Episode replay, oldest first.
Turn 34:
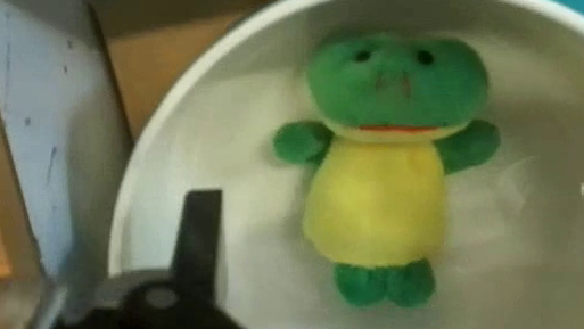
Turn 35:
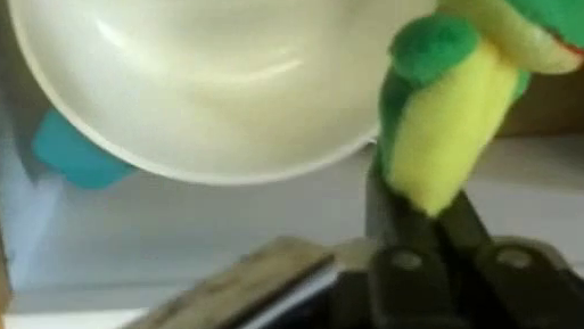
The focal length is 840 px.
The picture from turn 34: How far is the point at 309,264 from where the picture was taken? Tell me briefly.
Somewhere near 22.0cm.
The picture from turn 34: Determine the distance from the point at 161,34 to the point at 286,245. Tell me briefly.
6.5cm
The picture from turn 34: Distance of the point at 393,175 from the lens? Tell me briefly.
Around 19.5cm.
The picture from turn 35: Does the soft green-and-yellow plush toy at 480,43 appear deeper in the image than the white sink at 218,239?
nope
